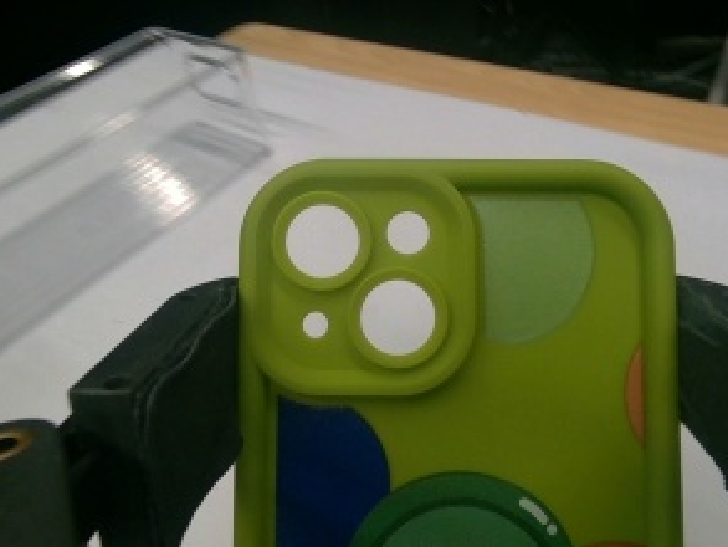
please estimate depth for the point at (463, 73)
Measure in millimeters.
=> 476 millimeters.
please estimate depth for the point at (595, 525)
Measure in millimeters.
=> 83 millimeters.
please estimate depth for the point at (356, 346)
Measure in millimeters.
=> 88 millimeters.
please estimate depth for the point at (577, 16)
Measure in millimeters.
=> 1627 millimeters.
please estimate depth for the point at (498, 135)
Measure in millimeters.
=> 365 millimeters.
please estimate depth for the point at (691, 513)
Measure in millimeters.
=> 181 millimeters.
